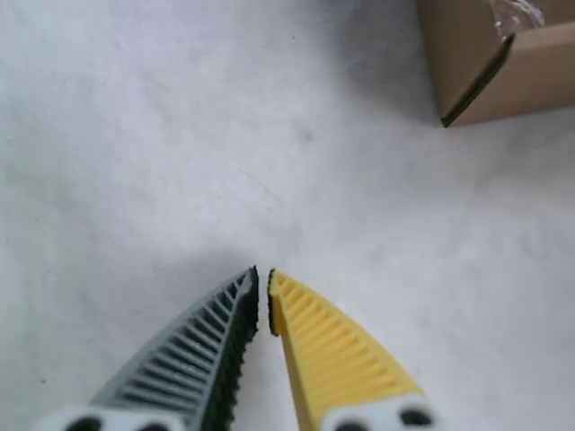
I'd like the distance from the camera to pixel [357, 95]. Along the camera's viewing axis, pixel [357, 95] is 0.177 m out.
In the actual world, pixel [340, 276] is how far from pixel [357, 95]? Pixel [340, 276] and pixel [357, 95] are 0.079 m apart.
Estimate depth: pixel [340, 276]. The distance from the camera to pixel [340, 276] is 0.167 m.
How far into the scene is pixel [135, 44], counting from the camera? By my estimate, pixel [135, 44] is 0.197 m from the camera.
How far is pixel [387, 128] located from pixel [293, 163]? Measured in 3D, the distance from pixel [387, 128] to pixel [293, 163] is 0.043 m.
